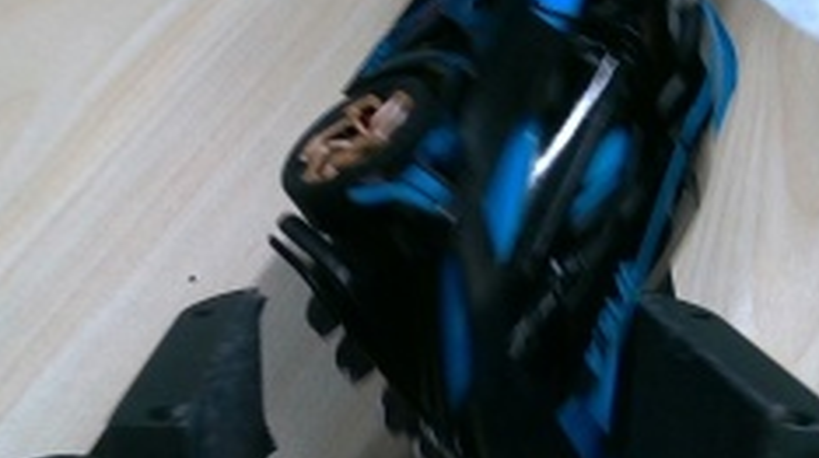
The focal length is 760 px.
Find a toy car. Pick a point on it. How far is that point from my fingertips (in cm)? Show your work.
Where the fingertips would meet: pixel (439, 347), depth ≈ 11.4 cm
Toy car: pixel (495, 176), depth ≈ 8.3 cm
Forward = object depth - fingertip depth = 8.3 - 11.4 = -3.1 cm
Right of the fingertips ≈ 0.4 cm
Down from the fingertips ≈ -2.1 cm
Distance = sqrt(forward^2 + right^2 + down^2) = sqrt((-3.1)^2 + 0.4^2 + (-2.1)^2) = 3.8 cm
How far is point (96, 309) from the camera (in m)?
0.143
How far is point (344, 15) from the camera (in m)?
0.194
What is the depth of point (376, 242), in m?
0.084
